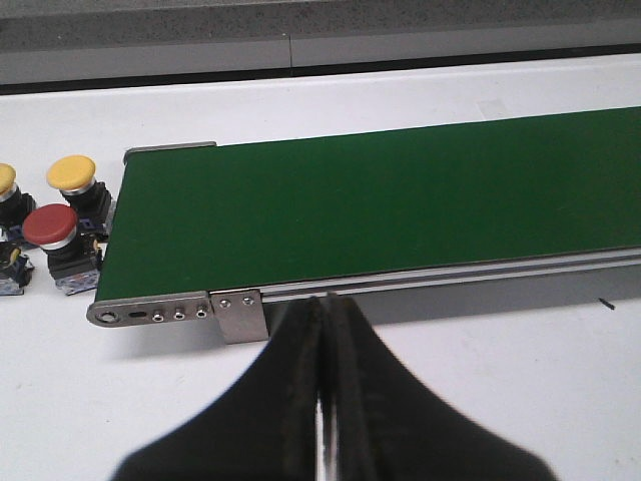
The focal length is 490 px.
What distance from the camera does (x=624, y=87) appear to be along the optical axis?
588mm

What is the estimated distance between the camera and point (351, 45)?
597 mm

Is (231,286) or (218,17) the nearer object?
(231,286)

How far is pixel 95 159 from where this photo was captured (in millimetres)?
526

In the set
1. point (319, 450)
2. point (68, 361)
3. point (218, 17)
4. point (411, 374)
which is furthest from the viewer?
point (218, 17)

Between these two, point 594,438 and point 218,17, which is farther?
point 218,17

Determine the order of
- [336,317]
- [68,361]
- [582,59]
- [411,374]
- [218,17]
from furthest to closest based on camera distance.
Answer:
[582,59]
[218,17]
[68,361]
[336,317]
[411,374]

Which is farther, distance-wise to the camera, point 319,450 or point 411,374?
point 319,450

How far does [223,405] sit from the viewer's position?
0.072 m

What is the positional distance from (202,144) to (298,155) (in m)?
0.085

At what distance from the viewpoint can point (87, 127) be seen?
0.561 meters

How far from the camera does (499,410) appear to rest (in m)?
0.346

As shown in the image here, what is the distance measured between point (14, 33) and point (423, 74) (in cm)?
47.3

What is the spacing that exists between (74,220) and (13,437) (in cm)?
15.5

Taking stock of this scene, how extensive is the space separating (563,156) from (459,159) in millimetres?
85

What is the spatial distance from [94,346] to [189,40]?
36.0cm

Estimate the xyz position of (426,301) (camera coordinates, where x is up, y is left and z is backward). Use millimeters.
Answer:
(-68, -86, -405)

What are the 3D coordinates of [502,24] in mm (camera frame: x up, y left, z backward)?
(230, -215, -589)

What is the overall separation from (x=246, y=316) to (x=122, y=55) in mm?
393

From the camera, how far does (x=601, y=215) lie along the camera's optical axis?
14.42 inches

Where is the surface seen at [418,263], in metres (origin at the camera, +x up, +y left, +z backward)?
(-0.031, -0.067, -0.342)

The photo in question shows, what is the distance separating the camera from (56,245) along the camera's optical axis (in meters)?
0.366

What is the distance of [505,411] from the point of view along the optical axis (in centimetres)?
34.6
